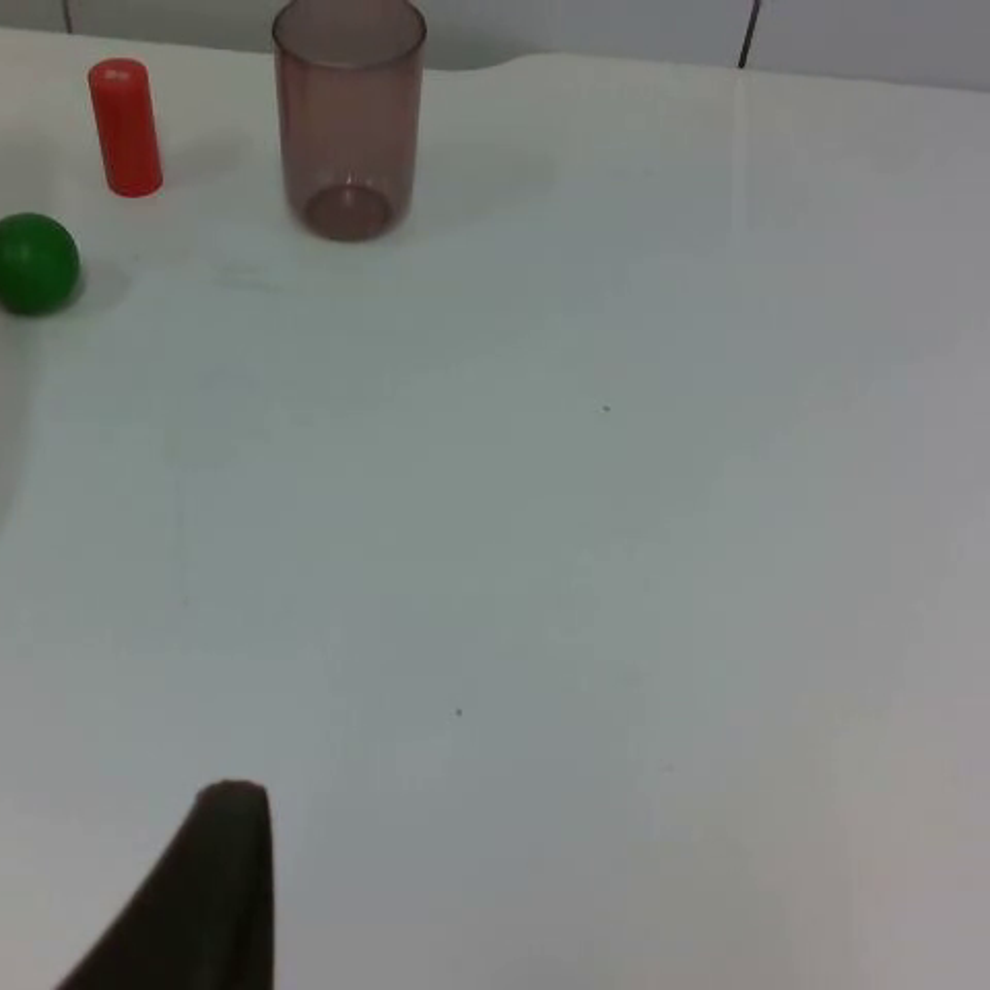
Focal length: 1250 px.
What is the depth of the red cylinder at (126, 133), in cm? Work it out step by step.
Real size ≈ 6.8 cm
Endpoints: (115, 58), (136, 197)
Size in pixels = √((136 - 115)² + (197 - 58)²) = 141 px
Distance = focal length · real size / size in pixels = 1250 · 6.8 / 141 = 60.3 cm
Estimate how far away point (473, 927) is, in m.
0.39
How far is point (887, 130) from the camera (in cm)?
69.3
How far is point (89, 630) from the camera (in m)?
0.47
